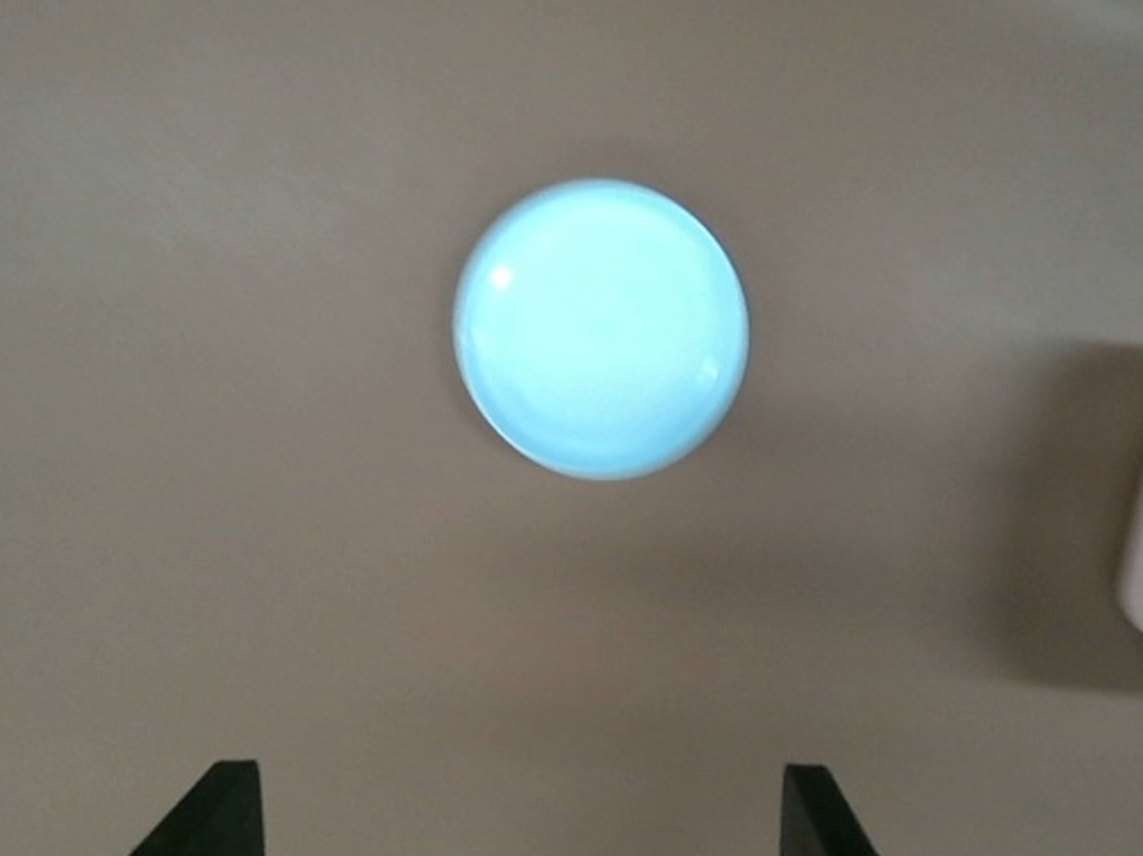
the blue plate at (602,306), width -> About 19.0 centimeters.
